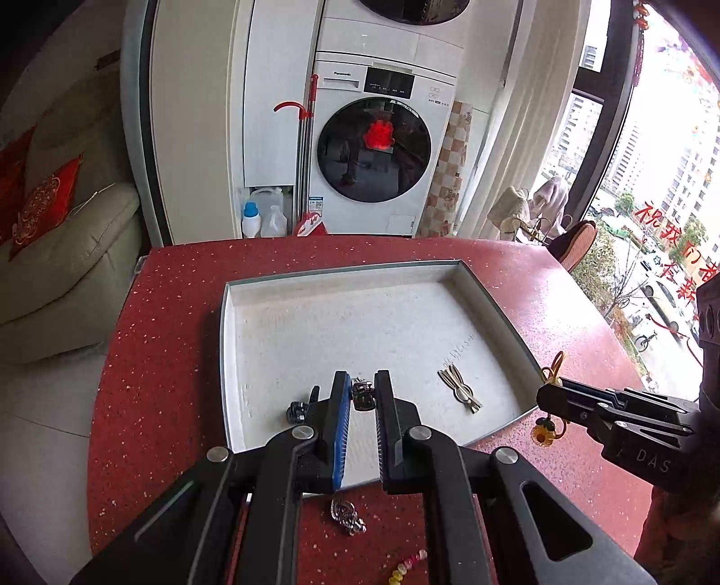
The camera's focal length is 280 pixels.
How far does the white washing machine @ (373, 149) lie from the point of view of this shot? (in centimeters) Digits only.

104.1

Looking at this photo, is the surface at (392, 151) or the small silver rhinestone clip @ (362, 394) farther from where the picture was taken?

surface at (392, 151)

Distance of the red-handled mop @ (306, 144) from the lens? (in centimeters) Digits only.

81.7

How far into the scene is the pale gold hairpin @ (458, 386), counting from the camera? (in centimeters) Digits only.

25.5

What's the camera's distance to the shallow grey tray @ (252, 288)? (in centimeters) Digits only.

27.9

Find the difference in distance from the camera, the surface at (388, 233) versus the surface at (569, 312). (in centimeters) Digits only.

102.6

